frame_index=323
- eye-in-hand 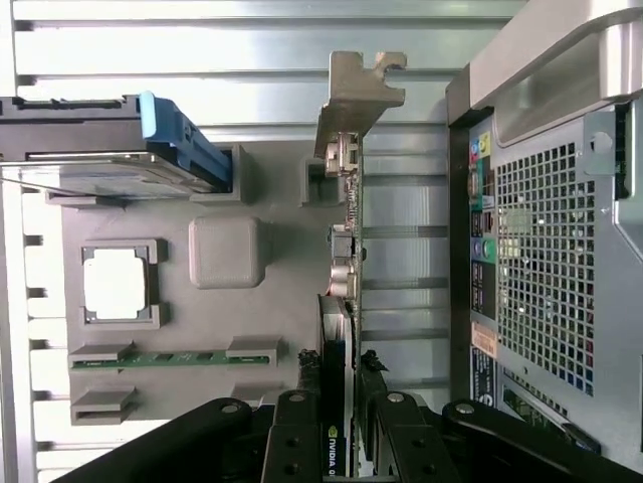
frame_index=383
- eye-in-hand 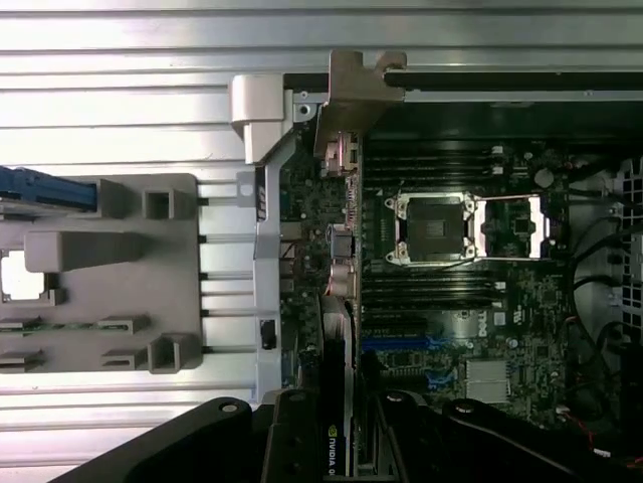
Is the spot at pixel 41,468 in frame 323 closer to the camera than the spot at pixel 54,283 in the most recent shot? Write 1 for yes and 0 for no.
1

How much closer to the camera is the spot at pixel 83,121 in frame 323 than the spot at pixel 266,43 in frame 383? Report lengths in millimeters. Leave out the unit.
274

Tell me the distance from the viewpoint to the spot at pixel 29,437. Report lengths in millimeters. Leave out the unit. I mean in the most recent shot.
428

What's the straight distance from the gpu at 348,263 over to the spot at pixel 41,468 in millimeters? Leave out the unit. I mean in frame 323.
321

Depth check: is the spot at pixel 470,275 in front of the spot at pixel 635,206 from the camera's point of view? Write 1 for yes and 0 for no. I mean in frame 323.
0

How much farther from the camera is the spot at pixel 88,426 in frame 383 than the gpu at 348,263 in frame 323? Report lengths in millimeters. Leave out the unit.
277

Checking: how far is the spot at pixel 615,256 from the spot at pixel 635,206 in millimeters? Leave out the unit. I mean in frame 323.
21

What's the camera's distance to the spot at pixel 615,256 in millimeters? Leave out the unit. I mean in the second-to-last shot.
153

